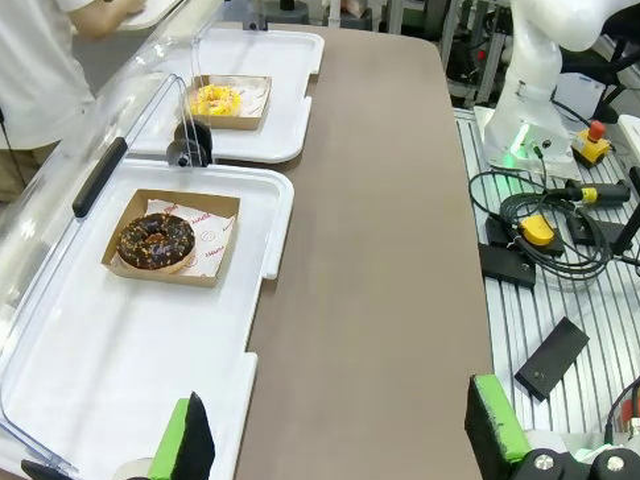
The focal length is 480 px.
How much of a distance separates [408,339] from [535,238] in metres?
0.420

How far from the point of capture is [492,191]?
36.11 inches

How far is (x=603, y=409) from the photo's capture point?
1.963 ft

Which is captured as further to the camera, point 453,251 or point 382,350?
point 453,251

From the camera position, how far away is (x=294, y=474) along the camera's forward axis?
0.403 m

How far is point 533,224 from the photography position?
0.811 m

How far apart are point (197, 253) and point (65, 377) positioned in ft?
0.702

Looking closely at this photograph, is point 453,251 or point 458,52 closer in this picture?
point 453,251

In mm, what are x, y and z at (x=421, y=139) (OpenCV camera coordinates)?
(168, -167, 768)

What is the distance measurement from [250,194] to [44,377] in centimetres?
34.7

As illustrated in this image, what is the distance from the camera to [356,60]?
0.955m

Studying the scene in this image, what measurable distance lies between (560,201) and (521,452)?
91.4cm

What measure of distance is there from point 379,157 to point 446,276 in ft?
0.773

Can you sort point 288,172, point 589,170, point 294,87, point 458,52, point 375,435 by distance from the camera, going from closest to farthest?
point 375,435 < point 288,172 < point 294,87 < point 589,170 < point 458,52

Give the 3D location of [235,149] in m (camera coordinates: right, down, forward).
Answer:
(-0.121, -0.132, 0.678)

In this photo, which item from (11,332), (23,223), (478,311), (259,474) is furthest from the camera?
(478,311)

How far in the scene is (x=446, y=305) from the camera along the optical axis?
545mm

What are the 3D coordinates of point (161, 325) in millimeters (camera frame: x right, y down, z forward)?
(-172, 92, 496)

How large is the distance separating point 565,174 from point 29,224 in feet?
3.289

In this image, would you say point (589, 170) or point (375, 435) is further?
point (589, 170)

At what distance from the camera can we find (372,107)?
0.824 meters

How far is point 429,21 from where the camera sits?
107.50 inches

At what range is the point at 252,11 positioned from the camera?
3.056 feet
